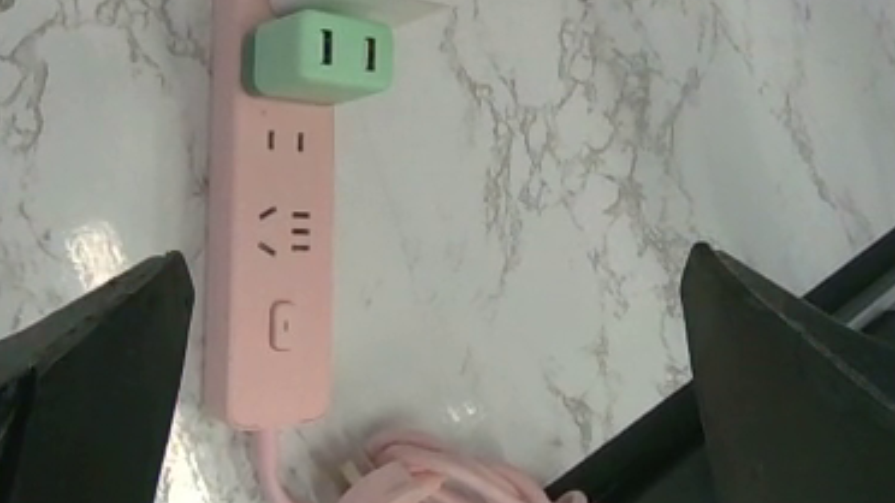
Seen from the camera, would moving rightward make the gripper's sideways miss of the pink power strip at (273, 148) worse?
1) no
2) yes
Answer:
2
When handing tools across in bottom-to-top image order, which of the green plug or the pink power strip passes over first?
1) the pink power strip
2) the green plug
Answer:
1
